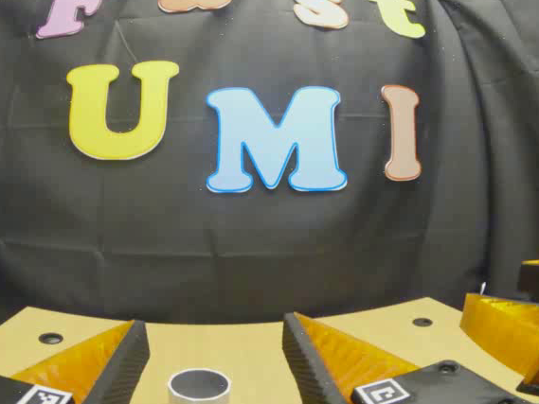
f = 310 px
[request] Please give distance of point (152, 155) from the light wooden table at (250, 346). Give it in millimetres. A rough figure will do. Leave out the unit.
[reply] 558
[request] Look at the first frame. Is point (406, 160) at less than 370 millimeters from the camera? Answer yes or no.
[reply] no
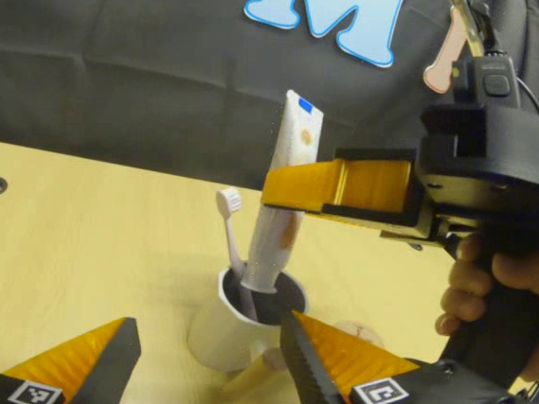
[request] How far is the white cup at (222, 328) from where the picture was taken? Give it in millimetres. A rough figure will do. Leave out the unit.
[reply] 237
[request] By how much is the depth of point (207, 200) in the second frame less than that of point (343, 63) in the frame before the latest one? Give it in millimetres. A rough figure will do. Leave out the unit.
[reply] 206
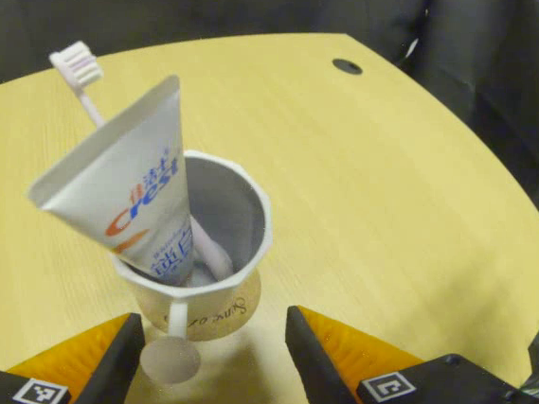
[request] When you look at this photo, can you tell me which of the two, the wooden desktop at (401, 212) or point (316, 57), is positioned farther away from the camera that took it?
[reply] point (316, 57)
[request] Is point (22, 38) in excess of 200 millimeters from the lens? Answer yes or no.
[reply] yes
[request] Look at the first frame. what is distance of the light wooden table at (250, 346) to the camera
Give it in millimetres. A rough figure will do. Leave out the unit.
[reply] 601
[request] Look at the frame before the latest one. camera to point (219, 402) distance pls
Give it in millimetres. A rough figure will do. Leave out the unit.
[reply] 226
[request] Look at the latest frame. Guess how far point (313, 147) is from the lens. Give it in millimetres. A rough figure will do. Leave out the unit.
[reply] 304
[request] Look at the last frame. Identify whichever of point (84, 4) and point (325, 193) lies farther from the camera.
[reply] point (84, 4)
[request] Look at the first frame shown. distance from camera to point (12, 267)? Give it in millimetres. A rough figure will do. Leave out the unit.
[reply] 605
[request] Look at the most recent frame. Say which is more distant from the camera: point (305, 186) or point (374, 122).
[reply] point (374, 122)
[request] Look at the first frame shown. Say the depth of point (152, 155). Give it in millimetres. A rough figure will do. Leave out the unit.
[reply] 675
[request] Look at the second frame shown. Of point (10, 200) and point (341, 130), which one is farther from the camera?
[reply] point (341, 130)
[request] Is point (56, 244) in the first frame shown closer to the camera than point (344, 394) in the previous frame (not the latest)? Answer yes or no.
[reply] no
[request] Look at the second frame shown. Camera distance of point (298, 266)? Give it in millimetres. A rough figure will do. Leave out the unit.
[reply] 471
